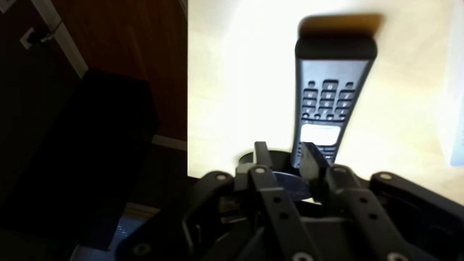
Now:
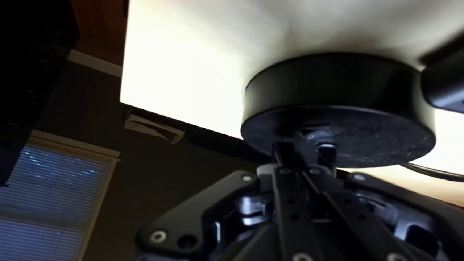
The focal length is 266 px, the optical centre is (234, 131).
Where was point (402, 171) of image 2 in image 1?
hidden
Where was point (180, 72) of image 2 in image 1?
[209, 160]
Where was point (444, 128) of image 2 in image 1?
hidden
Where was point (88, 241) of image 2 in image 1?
out of view
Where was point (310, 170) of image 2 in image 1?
on the gripper
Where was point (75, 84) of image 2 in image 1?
[157, 161]
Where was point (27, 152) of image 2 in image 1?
[122, 221]
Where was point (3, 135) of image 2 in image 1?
[109, 207]
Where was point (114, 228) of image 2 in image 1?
out of view
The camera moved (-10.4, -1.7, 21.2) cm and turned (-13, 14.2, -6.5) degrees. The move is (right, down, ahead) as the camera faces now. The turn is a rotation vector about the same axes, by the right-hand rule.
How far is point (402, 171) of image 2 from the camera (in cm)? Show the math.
Match in image 1: hidden, so can't triangulate
Depth ≈ 31.0 cm
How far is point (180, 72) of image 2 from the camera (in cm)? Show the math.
Match in image 1: (209, 160)
Lens distortion: small
Corrected for the turn = (209, 160) rotated by (13, -14.2, 6.5) degrees = (139, 92)
Parallax in x = 139 - 180 = -41 px
Pixels from centre = 139 - 234 = -95 px
Depth = (focal length · move right - pixels from centre · move ahead) / parallax = (266 · (-10.4) - (-95) · 21.2) / (-41) = (-2766.4 - (-2014)) / (-41) = -752.4 / (-41) = 18.4 cm
